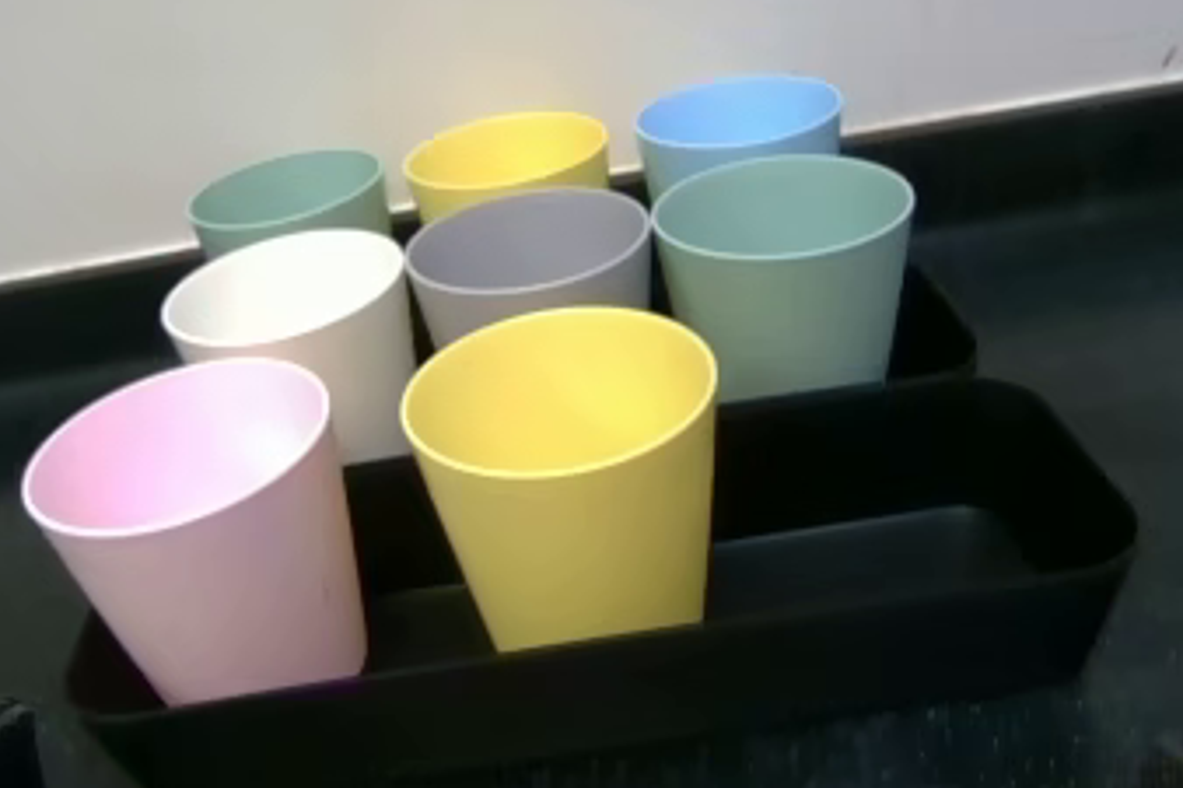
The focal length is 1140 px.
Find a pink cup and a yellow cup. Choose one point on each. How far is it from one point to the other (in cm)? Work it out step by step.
Pink cup: pixel (183, 481), depth: about 31.8 cm
Yellow cup: pixel (558, 415), depth: about 31.8 cm
Difference in the image plane: about 10.7 cm
Depth difference = 31.8 - 31.8 = 0.0 cm
Distance = sqrt(difference in the image plane^2 + depth difference^2) = sqrt(10.7^2 + 0.0^2) = 10.7 cm
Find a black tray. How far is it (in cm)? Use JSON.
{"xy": [922, 523], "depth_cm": 34.6}
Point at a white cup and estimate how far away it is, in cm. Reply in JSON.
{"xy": [316, 281], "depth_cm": 37.9}
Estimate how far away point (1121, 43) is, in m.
0.502
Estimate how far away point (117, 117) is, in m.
0.497
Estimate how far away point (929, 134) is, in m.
0.502
